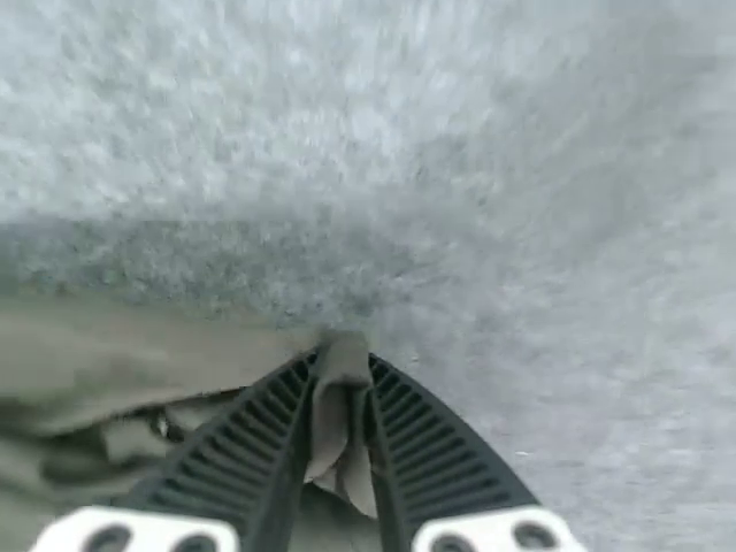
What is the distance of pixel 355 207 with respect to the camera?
0.644ft

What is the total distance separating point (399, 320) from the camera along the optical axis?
20.8 cm

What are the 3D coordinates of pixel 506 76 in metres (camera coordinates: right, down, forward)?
(0.046, -0.073, 0.189)

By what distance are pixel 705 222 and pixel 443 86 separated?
0.121 meters

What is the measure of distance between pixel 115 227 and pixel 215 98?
0.059 meters

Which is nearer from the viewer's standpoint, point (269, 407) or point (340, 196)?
point (269, 407)

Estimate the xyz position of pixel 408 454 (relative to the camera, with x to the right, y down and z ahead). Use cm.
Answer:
(0.5, 3.3, 9.5)

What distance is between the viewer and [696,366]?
0.742 ft

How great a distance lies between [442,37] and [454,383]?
0.439 ft

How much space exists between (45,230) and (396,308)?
0.433 ft

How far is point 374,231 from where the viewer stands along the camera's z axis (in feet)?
0.653

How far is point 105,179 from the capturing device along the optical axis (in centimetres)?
18.6

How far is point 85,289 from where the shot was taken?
0.636ft

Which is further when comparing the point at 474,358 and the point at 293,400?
the point at 474,358

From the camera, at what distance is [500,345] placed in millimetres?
215

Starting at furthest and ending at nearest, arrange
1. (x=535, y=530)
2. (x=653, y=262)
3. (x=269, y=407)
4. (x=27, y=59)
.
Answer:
1. (x=653, y=262)
2. (x=27, y=59)
3. (x=269, y=407)
4. (x=535, y=530)

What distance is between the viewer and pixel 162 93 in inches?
7.11

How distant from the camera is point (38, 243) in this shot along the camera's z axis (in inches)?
7.42

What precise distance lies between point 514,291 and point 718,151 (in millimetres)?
96

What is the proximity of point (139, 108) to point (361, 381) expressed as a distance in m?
0.130

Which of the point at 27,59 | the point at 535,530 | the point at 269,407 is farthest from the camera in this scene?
the point at 27,59

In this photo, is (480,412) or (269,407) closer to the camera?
(269,407)

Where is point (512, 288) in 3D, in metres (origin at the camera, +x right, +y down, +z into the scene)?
(0.054, 0.005, 0.210)
